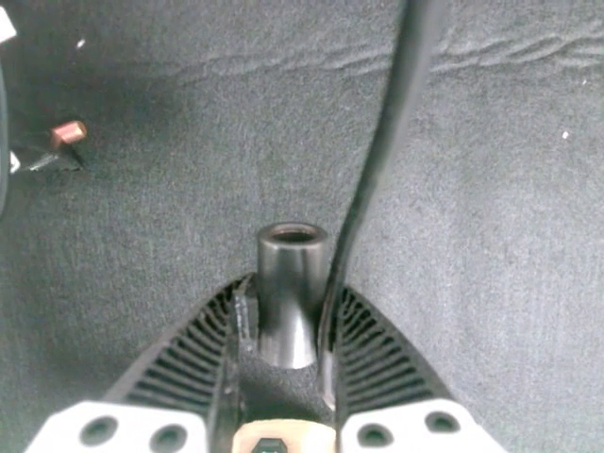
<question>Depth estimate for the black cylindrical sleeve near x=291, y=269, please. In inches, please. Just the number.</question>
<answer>4.4</answer>
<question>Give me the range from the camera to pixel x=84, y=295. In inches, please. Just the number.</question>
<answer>10.2</answer>
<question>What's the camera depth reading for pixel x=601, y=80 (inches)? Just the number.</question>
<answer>8.9</answer>
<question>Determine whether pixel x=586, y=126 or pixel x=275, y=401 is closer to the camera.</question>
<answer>pixel x=586, y=126</answer>
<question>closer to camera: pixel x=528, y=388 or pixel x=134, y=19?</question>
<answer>pixel x=134, y=19</answer>
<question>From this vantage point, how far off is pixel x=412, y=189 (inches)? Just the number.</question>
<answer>9.5</answer>
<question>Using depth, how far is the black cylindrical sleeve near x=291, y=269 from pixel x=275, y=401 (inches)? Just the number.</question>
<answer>7.4</answer>
